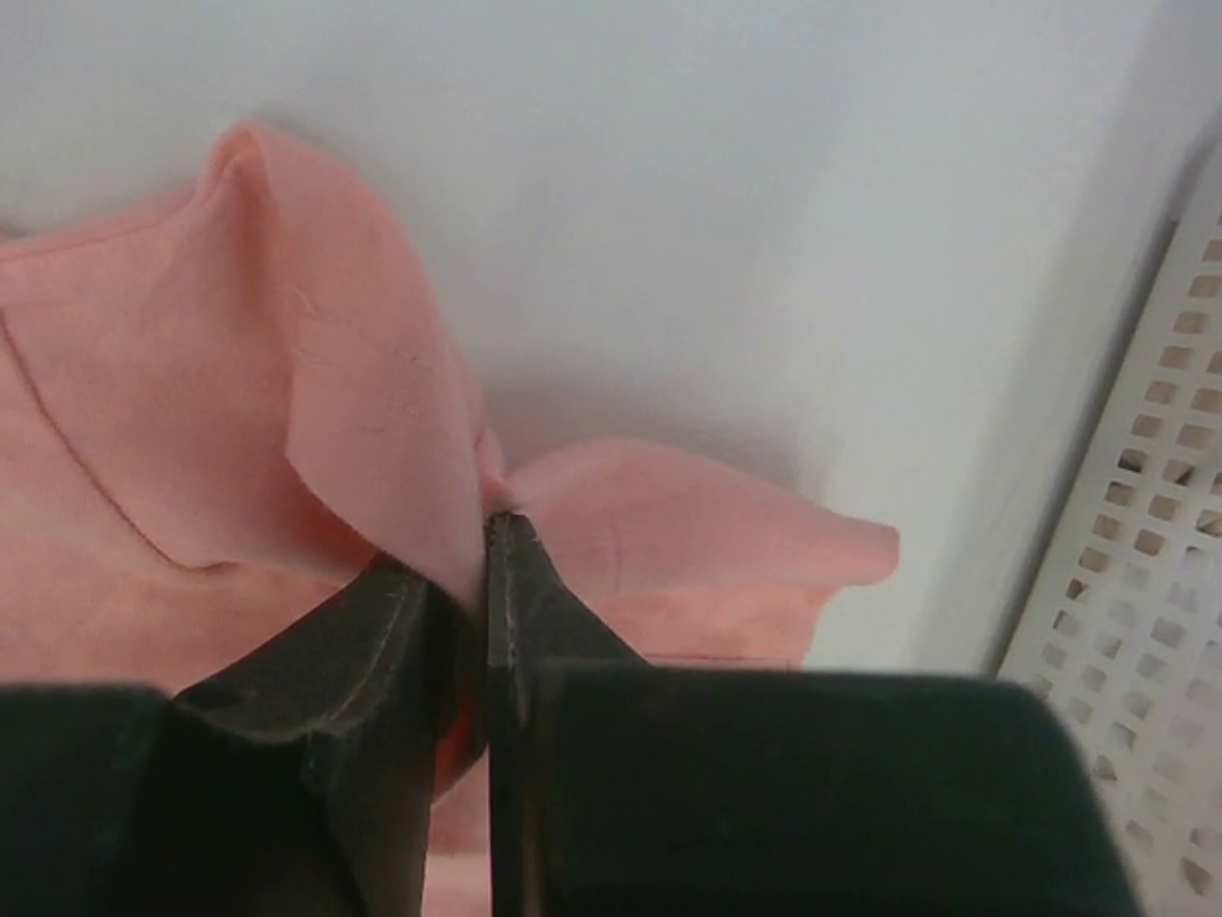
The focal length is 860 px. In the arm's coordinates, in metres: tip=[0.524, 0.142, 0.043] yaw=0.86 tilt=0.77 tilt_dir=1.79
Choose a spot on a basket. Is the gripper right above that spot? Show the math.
Basket: at (1220, 517)
Going straight down, the gripper lands at: (410, 497)
Gap right in the image ~ 0.219 m
Gap up in the image ~ -0.033 m
Image right, in the arm's axes = (cos(yaw), sin(yaw)) = (cos(0.86), sin(0.86)) = (0.652, 0.758)
Image up, in the arm's axes = (-sin(yaw), cos(yaw)) = (-0.758, 0.652)
Move = gap right * image right + gap up * image up = 0.219 * (0.652, 0.758) + (-0.033) * (-0.758, 0.652) = (0.168, 0.144) m
Target = tip + move = (0.524, 0.142) + (0.168, 0.144) = (0.692, 0.286) m
Length of the move = sqrt(0.168**2 + 0.144**2) = 0.221 m
Lined up (within 0.02 m)? 0.221 >= 0.02, so no
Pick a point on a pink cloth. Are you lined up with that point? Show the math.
Pink cloth: at (356, 397)
Going straight down, the gripper lands at: (410, 497)
Gap right in the image ~ -0.012 m
Gap up in the image ~ 0.023 m
Image right, in the arm's axes = (cos(yaw), sin(yaw)) = (cos(0.86), sin(0.86)) = (0.652, 0.758)
Image up, in the arm's axes = (-sin(yaw), cos(yaw)) = (-0.758, 0.652)
Move = gap right * image right + gap up * image up = -0.012 * (0.652, 0.758) + 0.023 * (-0.758, 0.652) = (-0.025, 0.006) m
Target = tip + move = (0.524, 0.142) + (-0.025, 0.006) = (0.499, 0.148) m
Length of the move = sqrt((-0.025)**2 + 0.006**2) = 0.026 m
Lined up (within 0.02 m)? 0.026 >= 0.02, so no
